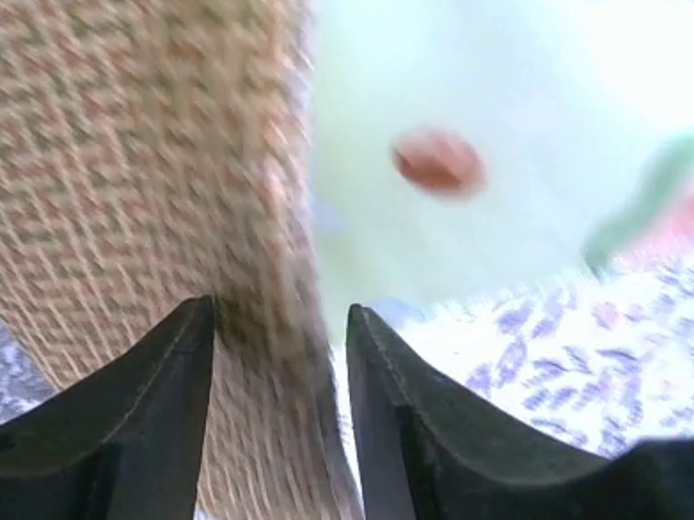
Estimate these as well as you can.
Distance of the point at (361, 196) from camera < 20 inches? Return a boolean.
Answer: True
Estimate the camera's range to the point at (125, 496). Answer in inches.
Answer: 2.7 inches.
What depth would a depth sensor at the camera report for the point at (405, 187), in inches?
Answer: 10.6 inches.
For the log: distance between the point at (361, 196) and the point at (622, 142), in inches?
Answer: 5.1 inches.
Say the depth of the point at (439, 2). Answer in inches.
Answer: 10.0 inches.
Could you estimate how far the point at (622, 142) is from the camera, in inches?
Answer: 12.4 inches.
In this picture, how far from the camera is the point at (432, 204), in inches?
Answer: 10.9 inches.
If I drew a straight line from the point at (125, 496) to the point at (439, 2), how long would it be, in inches?
Answer: 8.9 inches.
